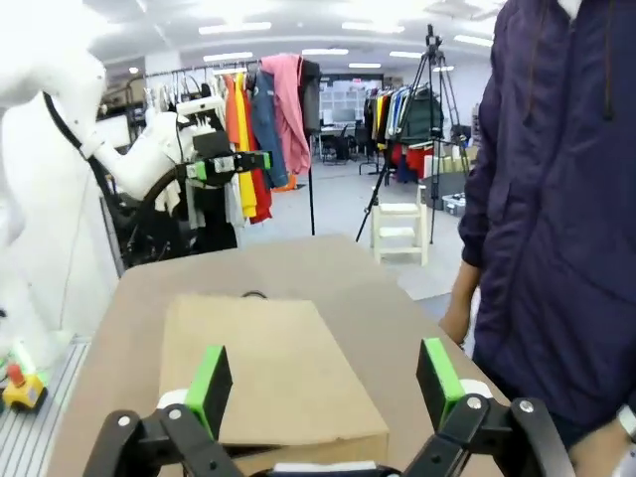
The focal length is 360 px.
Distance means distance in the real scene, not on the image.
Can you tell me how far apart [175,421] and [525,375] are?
0.488 metres

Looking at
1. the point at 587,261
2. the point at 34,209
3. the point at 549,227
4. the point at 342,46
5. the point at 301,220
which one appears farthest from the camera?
the point at 342,46

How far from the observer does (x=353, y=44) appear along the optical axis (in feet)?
18.061

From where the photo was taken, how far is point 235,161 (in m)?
0.541

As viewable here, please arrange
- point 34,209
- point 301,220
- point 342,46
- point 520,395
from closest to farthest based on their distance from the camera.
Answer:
point 520,395
point 34,209
point 301,220
point 342,46

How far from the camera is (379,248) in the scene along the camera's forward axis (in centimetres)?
278.2

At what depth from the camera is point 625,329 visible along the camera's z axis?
0.962ft

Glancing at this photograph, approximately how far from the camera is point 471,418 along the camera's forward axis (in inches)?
3.50

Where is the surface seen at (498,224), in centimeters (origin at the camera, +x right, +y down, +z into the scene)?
(25.1, -3.1, 46.3)

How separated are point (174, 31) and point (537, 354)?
5.206m

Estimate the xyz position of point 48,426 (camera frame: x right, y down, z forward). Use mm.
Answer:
(-532, 355, 500)

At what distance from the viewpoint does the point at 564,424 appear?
37.2 cm

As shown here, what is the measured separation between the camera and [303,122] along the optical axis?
195.4 cm

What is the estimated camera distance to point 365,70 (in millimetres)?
5683

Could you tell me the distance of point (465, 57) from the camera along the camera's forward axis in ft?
17.637

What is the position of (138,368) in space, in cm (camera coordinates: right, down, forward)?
(-28.4, 19.2, 49.8)

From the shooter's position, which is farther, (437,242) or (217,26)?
(217,26)

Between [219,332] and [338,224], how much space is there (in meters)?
3.222

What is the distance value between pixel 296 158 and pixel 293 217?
1.883 meters

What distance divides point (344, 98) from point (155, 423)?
247.88 inches

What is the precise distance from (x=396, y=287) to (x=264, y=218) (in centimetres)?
131.0

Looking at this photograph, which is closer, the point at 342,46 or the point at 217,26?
the point at 217,26

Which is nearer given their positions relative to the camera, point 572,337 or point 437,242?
point 572,337
